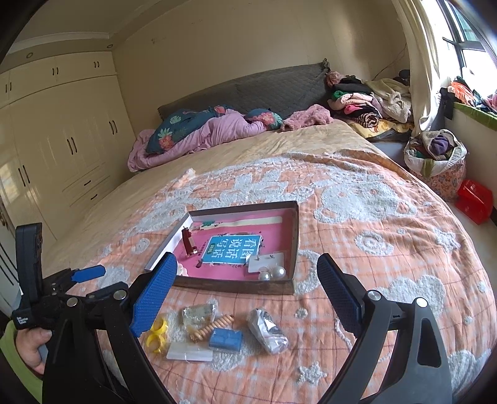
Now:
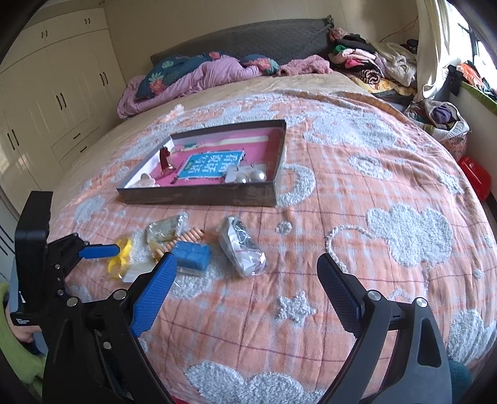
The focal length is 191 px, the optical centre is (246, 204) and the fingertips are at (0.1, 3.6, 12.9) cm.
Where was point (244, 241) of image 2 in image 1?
[271, 329]
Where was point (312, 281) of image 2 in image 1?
[323, 354]
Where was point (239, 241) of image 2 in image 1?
[267, 329]
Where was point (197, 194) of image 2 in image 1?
[225, 285]
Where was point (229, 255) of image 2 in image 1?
[259, 339]
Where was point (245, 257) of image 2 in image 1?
[272, 341]
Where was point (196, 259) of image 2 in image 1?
[233, 343]
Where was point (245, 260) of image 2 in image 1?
[272, 343]
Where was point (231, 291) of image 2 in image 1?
[261, 364]
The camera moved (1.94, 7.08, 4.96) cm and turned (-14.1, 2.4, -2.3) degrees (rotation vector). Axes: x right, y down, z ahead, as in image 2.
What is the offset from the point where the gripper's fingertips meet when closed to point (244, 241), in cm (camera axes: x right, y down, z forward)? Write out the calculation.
In image 1: (271, 329)
Lens distortion: too large to triangulate
Depth ≈ 20.0 cm
Right of the camera = (x − centre x) × depth / focal length = (244 − 246) × 20.0 / 191 = -0.2 cm
Down from the camera = (y − centre y) × depth / focal length = (241 − 204) × 20.0 / 191 = 3.9 cm
Offset = (right, down, depth) − fingertips = (-0.2, 3.9, 20.0) − (0.1, 3.6, 12.9) = (-0.3, 0.3, 7.1) cm
Would the fingertips close on that exact spot? no
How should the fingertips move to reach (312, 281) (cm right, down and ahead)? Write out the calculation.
In image 1: (323, 354)
Lens distortion: too large to triangulate
Depth ≈ 16.7 cm
Right of the camera ≈ 6.4 cm
Down from the camera ≈ 7.5 cm
Offset = (right, down, depth) − fingertips = (6.4, 7.5, 16.7) − (0.1, 3.6, 12.9) = (6.3, 3.9, 3.8) cm
Would the fingertips close on that exact spot? no
